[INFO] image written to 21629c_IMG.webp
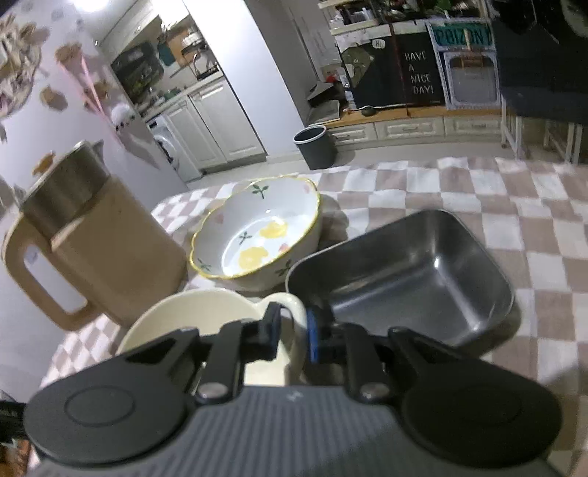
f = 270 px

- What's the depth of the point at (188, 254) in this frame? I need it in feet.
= 1
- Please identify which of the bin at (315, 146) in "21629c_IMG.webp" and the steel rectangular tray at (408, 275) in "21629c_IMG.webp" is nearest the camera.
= steel rectangular tray
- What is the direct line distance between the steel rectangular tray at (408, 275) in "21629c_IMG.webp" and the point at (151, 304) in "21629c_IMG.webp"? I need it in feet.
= 1
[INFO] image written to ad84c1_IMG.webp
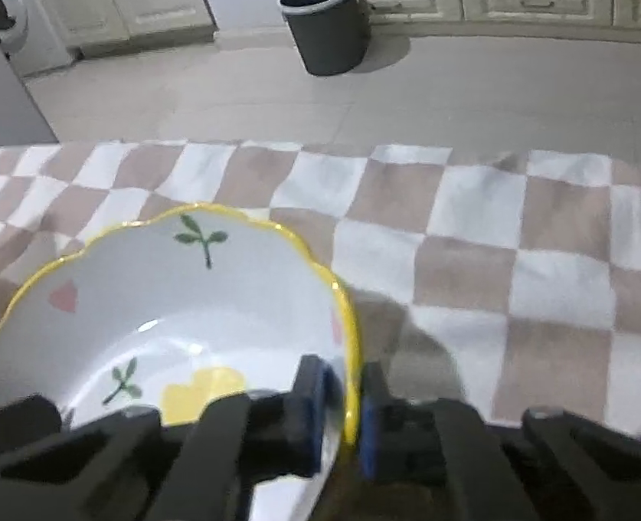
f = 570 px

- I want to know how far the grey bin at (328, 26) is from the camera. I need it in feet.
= 5
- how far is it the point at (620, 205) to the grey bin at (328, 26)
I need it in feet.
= 5
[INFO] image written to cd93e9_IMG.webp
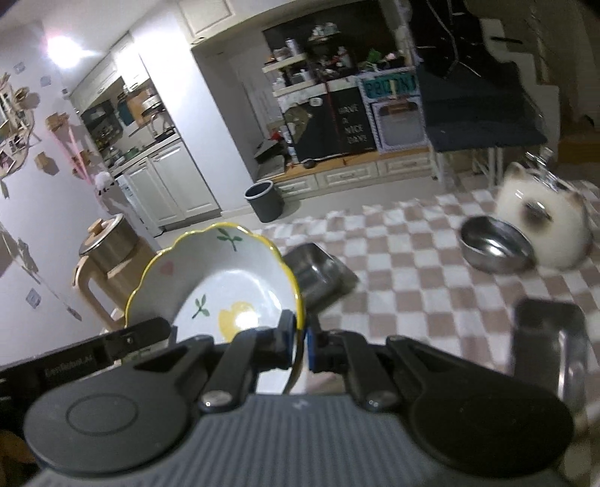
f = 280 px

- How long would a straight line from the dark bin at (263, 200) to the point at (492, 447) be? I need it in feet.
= 7
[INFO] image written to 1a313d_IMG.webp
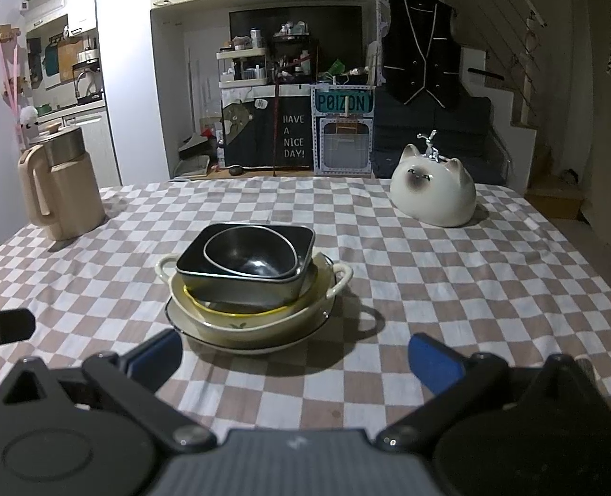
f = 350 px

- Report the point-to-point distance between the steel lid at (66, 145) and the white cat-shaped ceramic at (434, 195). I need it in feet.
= 2
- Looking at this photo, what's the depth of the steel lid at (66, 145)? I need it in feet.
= 2
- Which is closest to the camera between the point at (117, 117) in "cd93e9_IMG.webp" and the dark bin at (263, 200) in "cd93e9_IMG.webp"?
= dark bin at (263, 200) in "cd93e9_IMG.webp"
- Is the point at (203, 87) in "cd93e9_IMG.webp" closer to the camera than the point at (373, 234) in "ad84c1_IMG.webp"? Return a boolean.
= False
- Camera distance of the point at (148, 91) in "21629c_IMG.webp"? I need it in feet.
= 8
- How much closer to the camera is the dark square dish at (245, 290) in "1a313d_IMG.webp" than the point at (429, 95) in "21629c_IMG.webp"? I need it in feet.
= 3
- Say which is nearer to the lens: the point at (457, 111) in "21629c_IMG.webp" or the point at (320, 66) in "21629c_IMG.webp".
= point at (457, 111) in "21629c_IMG.webp"
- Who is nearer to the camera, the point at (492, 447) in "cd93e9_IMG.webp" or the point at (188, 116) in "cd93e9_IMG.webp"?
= point at (492, 447) in "cd93e9_IMG.webp"
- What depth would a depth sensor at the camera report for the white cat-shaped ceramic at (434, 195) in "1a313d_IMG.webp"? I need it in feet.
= 2
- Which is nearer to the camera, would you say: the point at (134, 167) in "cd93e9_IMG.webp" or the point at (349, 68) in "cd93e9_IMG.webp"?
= point at (349, 68) in "cd93e9_IMG.webp"
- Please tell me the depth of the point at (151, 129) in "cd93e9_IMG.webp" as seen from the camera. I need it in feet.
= 8
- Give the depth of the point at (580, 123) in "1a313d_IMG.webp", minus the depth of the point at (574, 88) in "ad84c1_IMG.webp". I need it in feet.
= 2
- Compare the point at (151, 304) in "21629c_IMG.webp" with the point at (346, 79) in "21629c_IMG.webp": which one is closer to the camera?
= point at (151, 304) in "21629c_IMG.webp"
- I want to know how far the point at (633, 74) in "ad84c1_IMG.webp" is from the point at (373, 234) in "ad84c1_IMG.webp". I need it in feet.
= 5
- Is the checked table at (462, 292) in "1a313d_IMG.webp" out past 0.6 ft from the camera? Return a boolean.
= True
